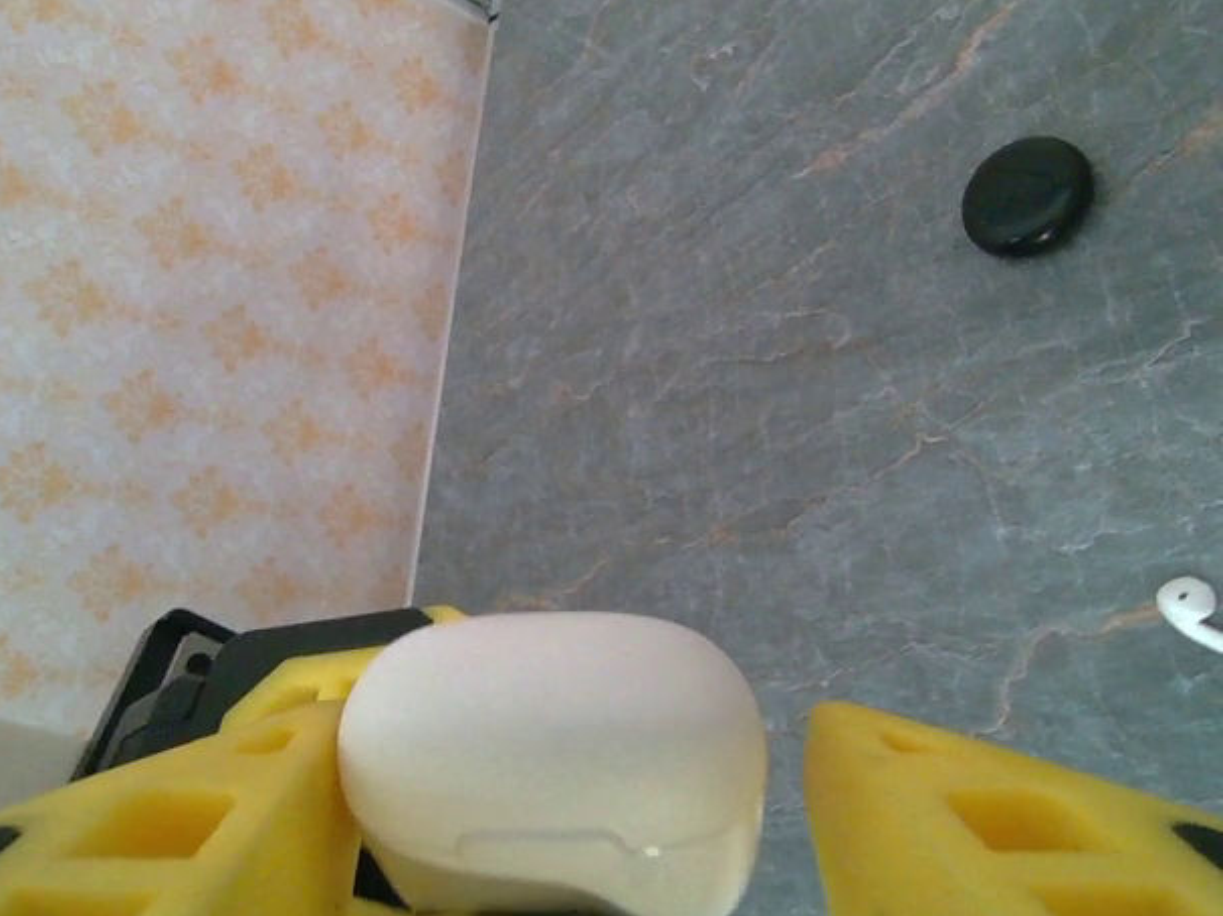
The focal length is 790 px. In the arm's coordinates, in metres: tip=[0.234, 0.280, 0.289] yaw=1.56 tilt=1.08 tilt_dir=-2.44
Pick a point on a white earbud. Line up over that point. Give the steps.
White earbud: pixel (1185, 600)
Spot straight below the gripper: (588, 740)
Offset right in the image ≈ -0.004 m
Offset up in the image ≈ 0.029 m
Image right, in the arm's axes = (cos(yaw), sin(yaw)) = (cos(1.56), sin(1.56)) = (0.011, 1.000)
Image up, in the arm's axes = (-sin(yaw), cos(yaw)) = (-1.000, 0.011)
Move = offset right × image right + offset up × image up = -0.004 × (0.011, 1.000) + 0.029 × (-1.000, 0.011) = (-0.029, -0.004) m
Target = tip + move = (0.234, 0.280) + (-0.029, -0.004) = (0.205, 0.276) m
Distance to move = √((-0.029)² + (-0.004)²) = 0.029 m
Lined up before moving (within 0.02 m)? 0.029 ≥ 0.02, so no
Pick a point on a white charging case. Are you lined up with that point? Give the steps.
White charging case: pixel (543, 761)
Spot straight below the gripper: (588, 740)
Offset right in the image ≈ 0.014 m (as if seen from straight overhead; perspective puts the point's pixel left of the landing spot)
Offset up in the image ≈ 0.000 m
Image right, in the arm's axes = (cos(yaw), sin(yaw)) = (cos(1.56), sin(1.56)) = (0.011, 1.000)
Image up, in the arm's axes = (-sin(yaw), cos(yaw)) = (-1.000, 0.011)
Move = offset right × image right + offset up × image up = 0.014 × (0.011, 1.000) + 0.000 × (-1.000, 0.011) = (0.000, 0.014) m
Target = tip + move = (0.234, 0.280) + (0.000, 0.014) = (0.234, 0.294) m
Distance to move = √(0.000² + 0.014²) = 0.014 m
Lined up (within 0.02 m)? 0.014 < 0.02, so yes
